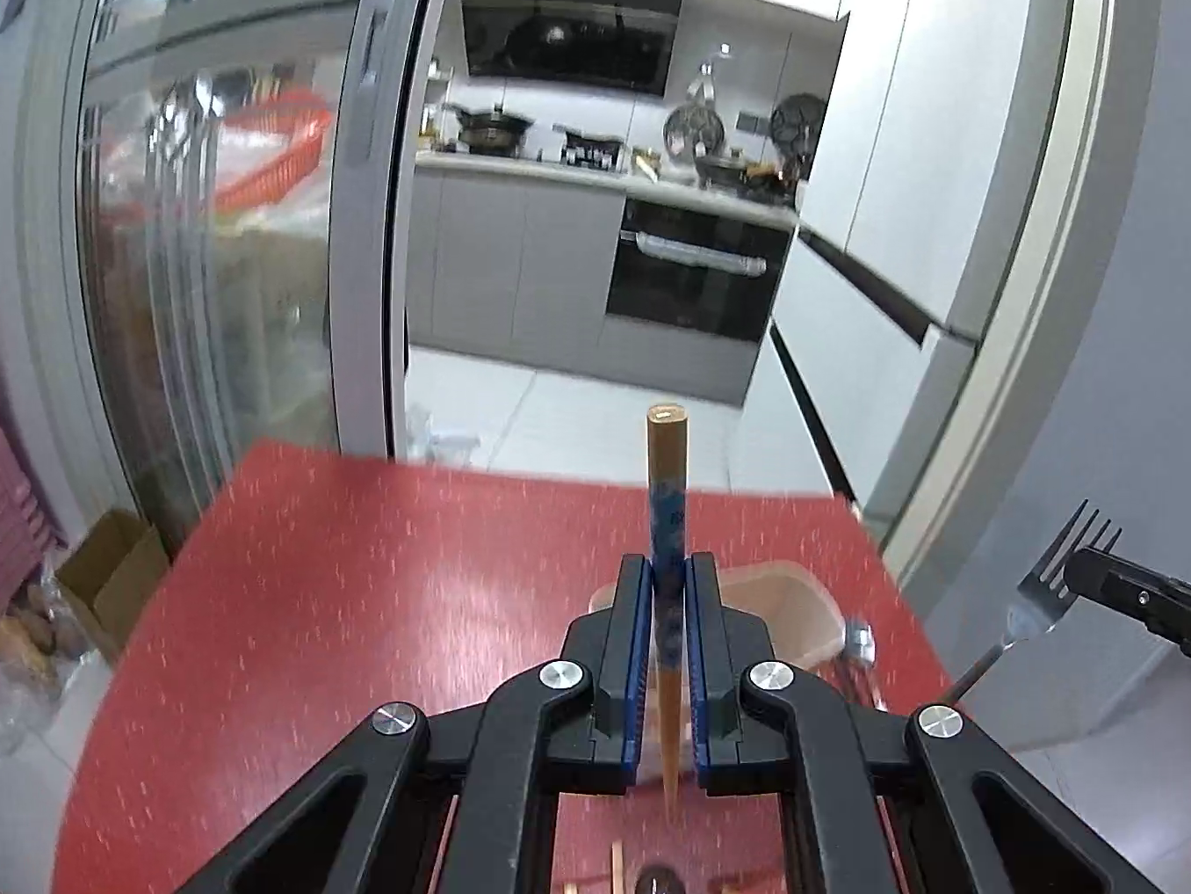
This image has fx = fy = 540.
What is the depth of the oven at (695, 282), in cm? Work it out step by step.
True size ~ 43.0 cm
Endpoints: (687, 329), (709, 213)
Apparent size = sqrt((709 - 687)**2 + (329 - 213)**2) = 118 px
Depth = focal length * true size / apparent size = 540 * 43.0 / 118 = 196.8 cm
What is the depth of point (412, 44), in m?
0.373
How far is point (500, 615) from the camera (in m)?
0.422
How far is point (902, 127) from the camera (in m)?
0.731
